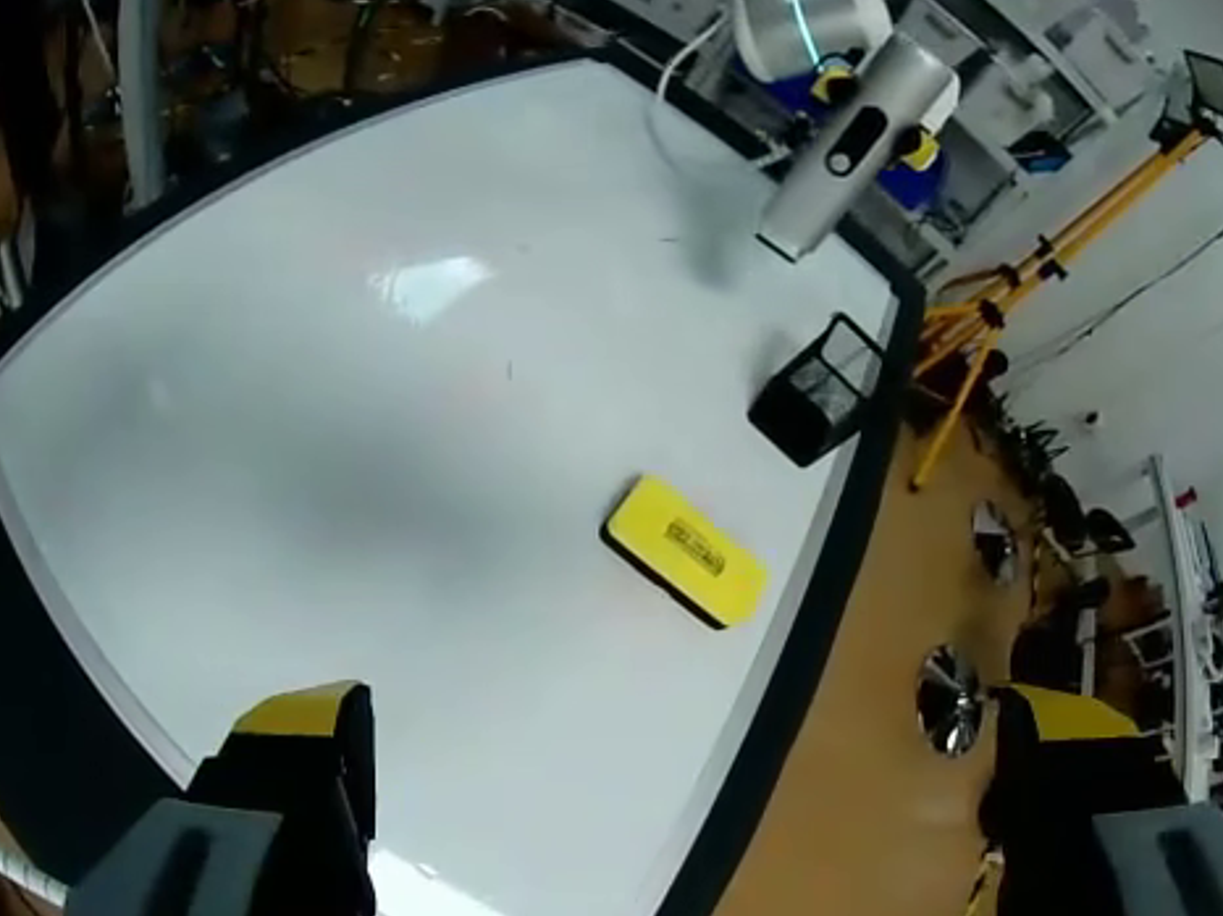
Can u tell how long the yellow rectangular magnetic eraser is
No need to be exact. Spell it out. eleven centimetres
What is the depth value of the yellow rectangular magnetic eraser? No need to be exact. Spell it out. thirty-five centimetres
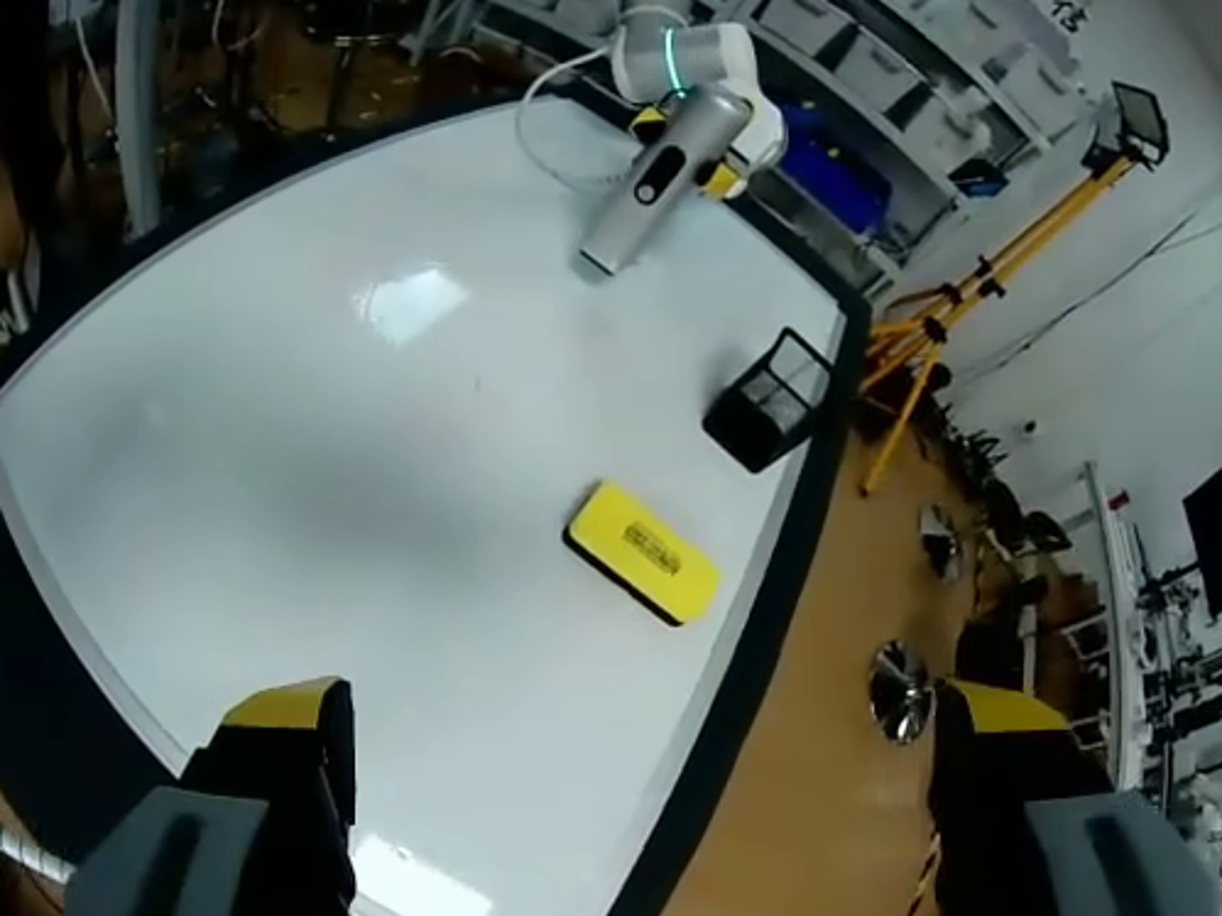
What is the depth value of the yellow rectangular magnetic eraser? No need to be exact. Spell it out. thirty-four centimetres
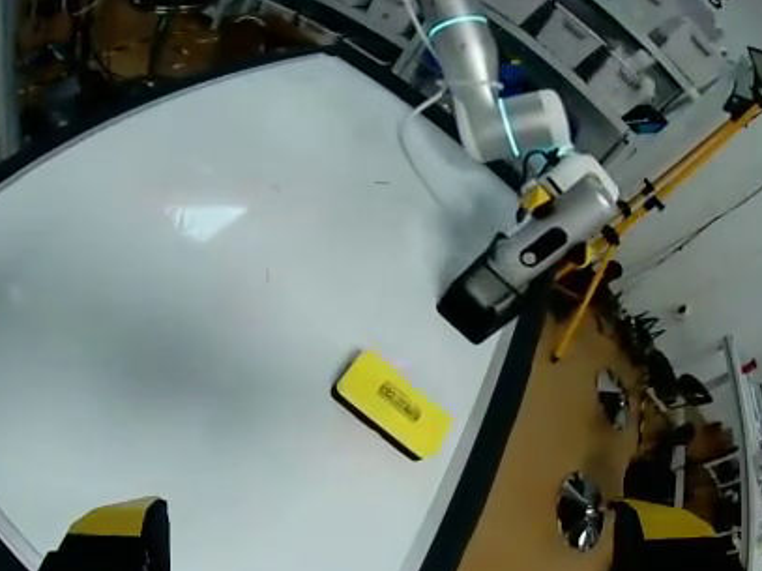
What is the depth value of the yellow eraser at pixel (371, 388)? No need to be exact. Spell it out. thirty-five centimetres
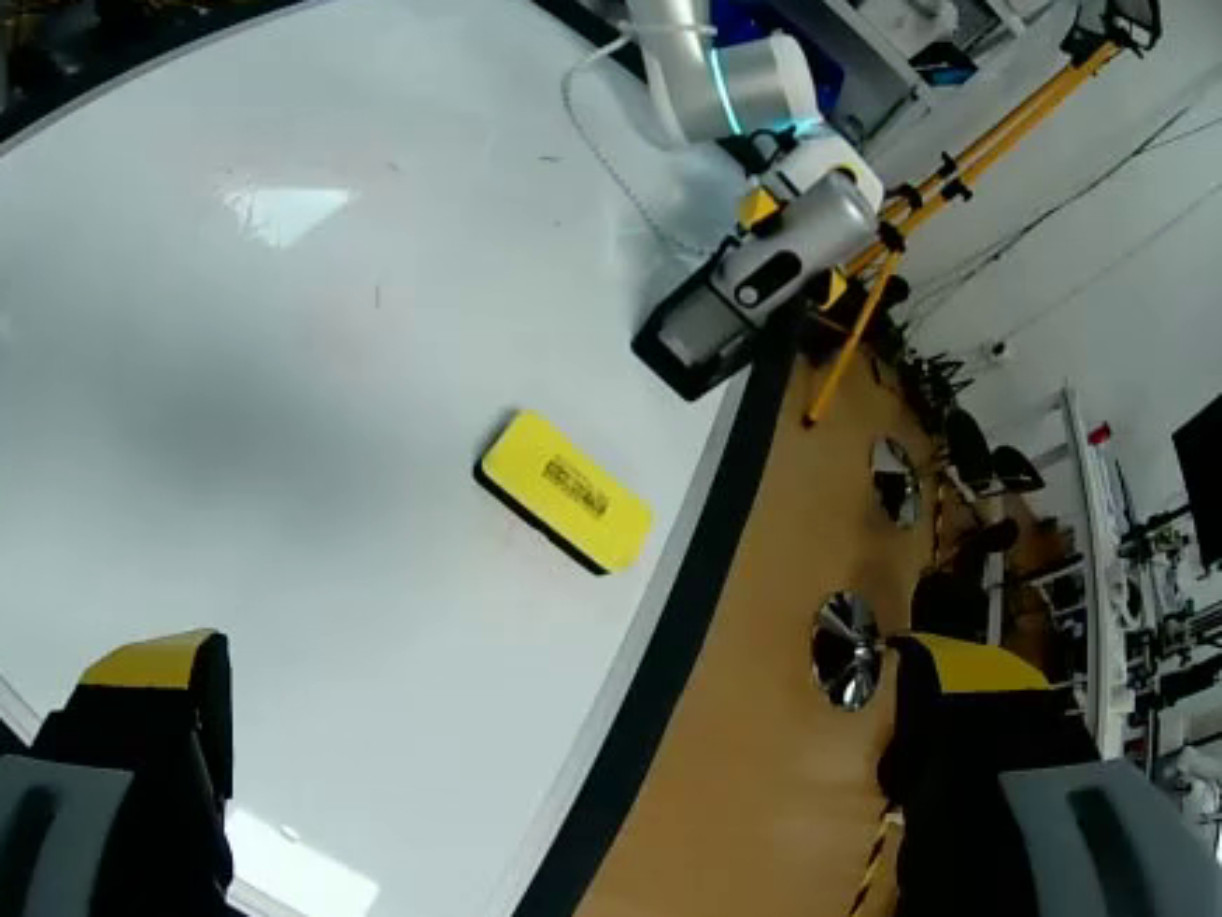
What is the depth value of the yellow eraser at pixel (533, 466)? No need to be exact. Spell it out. thirty-five centimetres
